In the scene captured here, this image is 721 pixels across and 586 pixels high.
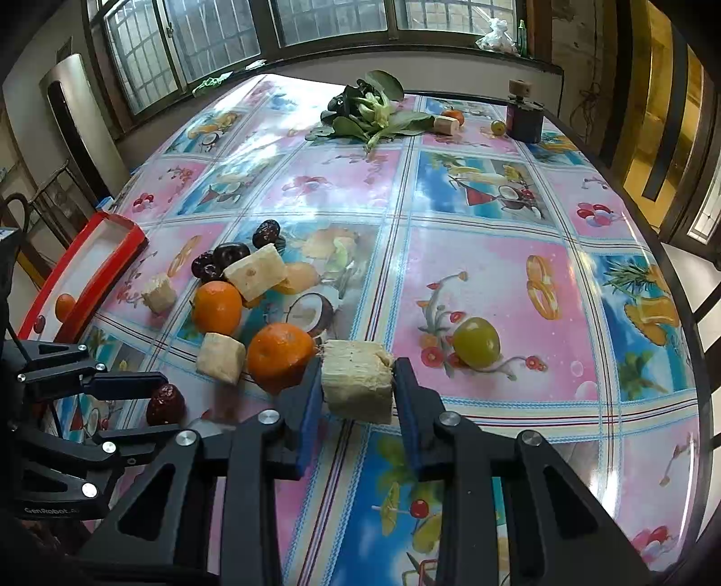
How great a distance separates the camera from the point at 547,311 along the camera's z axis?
143 mm

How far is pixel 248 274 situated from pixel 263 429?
0.112 m

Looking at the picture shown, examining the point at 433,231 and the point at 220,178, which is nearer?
the point at 433,231

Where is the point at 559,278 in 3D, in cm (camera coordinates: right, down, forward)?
(14.0, -1.3, 15.6)

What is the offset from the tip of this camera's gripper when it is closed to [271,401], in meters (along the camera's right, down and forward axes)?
(-0.048, 0.020, 0.008)

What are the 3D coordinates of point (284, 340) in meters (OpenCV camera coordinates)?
(-0.034, 0.020, 0.124)

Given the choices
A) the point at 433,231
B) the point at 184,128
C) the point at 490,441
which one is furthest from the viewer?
the point at 184,128

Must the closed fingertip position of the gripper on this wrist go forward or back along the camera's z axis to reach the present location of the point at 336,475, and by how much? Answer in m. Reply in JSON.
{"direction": "back", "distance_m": 0.019}

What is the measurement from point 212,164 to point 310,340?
38.0 cm

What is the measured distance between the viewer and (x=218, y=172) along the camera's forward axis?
0.334m

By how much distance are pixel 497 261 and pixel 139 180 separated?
0.536 metres

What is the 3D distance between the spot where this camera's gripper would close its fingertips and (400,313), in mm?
47

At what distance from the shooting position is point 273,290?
0.184 metres

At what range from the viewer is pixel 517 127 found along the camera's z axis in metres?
0.287

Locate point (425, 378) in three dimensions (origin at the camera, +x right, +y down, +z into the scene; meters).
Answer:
(0.034, 0.042, 0.134)

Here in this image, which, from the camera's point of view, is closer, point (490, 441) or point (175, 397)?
point (490, 441)

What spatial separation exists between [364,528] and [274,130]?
505 millimetres

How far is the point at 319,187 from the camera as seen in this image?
0.836ft

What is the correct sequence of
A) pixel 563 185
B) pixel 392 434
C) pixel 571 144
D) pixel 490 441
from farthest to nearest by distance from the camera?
pixel 571 144
pixel 563 185
pixel 392 434
pixel 490 441

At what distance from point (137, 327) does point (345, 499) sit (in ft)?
0.691

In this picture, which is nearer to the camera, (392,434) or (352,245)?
(392,434)

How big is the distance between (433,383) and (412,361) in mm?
17

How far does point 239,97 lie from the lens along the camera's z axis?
0.417 m

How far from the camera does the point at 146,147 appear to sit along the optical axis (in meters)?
1.269

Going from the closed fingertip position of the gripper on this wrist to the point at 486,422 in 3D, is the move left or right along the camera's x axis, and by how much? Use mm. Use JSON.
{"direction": "right", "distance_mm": 62}

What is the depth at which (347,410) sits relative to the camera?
0.109m

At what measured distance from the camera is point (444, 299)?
0.529 ft
